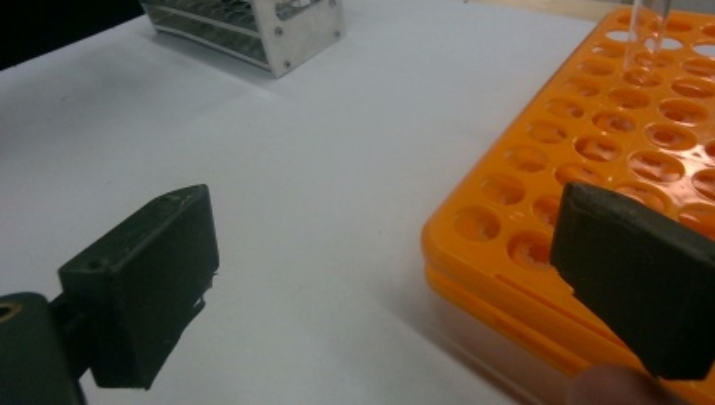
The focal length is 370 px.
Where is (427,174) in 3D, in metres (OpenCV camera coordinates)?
(0.045, -0.018, 0.235)

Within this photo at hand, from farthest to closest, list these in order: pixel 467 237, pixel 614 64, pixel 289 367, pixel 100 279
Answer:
pixel 614 64 → pixel 289 367 → pixel 467 237 → pixel 100 279

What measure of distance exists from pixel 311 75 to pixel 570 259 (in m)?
0.305

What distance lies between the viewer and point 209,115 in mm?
317

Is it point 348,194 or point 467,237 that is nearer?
point 467,237

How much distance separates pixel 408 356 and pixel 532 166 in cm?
10.1

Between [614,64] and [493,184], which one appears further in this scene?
[614,64]

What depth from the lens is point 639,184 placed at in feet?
0.480

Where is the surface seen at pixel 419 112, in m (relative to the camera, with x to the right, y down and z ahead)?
(0.048, -0.069, 0.281)

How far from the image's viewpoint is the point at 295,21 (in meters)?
0.333

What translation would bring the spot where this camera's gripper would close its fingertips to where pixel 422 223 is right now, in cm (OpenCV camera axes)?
(2.8, 0.6, 9.7)

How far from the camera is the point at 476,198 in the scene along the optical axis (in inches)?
6.02

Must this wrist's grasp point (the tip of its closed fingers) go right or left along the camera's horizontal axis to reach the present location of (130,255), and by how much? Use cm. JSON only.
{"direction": "left", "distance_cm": 4.8}

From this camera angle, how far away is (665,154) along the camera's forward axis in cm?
15.5

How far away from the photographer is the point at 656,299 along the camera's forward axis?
6.4 cm

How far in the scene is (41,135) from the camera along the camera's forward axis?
0.333 metres

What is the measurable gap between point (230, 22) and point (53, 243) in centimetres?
23.2

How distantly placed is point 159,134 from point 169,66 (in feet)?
0.421

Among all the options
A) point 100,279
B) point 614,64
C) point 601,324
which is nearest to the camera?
point 100,279

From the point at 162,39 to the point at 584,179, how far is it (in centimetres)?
48.3

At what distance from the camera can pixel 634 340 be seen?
7.0 cm

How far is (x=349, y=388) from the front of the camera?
15.6 cm

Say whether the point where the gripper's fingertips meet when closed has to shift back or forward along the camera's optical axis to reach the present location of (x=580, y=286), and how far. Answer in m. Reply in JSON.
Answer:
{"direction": "back", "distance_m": 0.032}

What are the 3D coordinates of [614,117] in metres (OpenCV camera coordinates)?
(0.125, -0.041, 0.177)

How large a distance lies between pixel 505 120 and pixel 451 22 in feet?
0.564

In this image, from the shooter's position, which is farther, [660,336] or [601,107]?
[601,107]

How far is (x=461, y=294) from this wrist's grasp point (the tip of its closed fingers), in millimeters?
60
